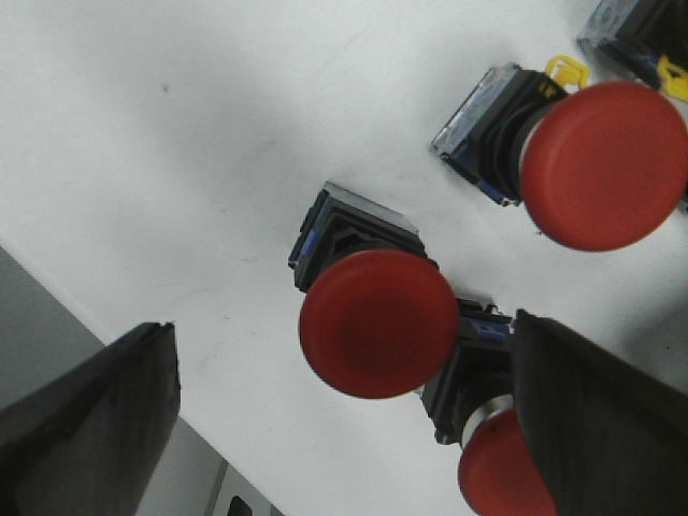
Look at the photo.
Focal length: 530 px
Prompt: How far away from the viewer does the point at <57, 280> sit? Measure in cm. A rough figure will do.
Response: It's roughly 19 centimetres from the lens.

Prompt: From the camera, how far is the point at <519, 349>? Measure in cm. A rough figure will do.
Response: Estimated at 11 centimetres.

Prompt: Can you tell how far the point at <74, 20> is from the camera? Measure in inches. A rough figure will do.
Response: Approximately 7 inches.

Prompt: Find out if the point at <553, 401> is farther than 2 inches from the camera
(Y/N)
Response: Y

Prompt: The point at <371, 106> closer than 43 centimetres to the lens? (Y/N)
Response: Y

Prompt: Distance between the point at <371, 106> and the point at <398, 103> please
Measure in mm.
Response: I'd say 10 millimetres.

